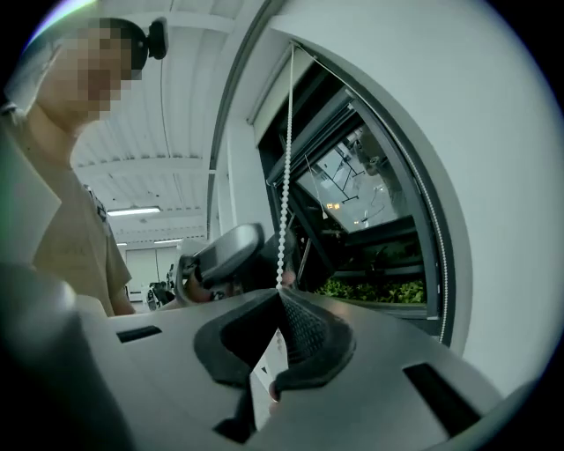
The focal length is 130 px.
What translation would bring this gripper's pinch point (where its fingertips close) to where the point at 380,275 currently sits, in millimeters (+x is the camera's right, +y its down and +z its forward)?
(619, 258, 550)

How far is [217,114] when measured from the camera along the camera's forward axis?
3.301 feet

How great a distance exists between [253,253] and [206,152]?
1.841 metres

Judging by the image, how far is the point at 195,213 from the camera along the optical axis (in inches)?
127.31

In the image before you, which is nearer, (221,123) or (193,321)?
(193,321)

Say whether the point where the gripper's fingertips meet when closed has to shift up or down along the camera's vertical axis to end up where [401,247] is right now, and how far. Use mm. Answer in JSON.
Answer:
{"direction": "down", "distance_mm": 108}

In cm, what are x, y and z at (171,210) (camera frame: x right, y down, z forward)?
(-276.0, -35.2, 288.5)

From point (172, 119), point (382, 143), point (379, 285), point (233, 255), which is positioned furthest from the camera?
point (172, 119)

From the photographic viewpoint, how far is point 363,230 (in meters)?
1.036

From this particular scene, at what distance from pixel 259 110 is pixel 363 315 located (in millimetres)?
1362

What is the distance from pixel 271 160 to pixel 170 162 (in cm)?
159.1

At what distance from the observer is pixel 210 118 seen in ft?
3.348

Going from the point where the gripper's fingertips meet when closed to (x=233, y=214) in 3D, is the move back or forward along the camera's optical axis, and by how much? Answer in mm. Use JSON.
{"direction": "forward", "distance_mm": 696}

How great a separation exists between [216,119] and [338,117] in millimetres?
1223

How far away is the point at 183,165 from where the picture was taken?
1.594 m

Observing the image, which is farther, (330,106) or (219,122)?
(219,122)

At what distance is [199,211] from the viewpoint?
3304 mm

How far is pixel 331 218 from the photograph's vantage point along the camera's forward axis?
3.763ft

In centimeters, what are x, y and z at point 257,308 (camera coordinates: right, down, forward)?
(-1.3, 5.5, 7.7)

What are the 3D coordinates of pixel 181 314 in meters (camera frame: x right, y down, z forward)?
(-0.054, 0.050, 0.055)

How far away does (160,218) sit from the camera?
9.076 feet

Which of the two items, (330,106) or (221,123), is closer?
(330,106)

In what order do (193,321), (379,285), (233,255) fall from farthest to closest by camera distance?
(379,285)
(233,255)
(193,321)

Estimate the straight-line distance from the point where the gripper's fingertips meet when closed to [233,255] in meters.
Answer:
0.041

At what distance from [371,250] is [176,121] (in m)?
2.327

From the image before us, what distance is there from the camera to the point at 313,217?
1.025 meters

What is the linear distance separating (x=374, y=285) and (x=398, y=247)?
326 millimetres
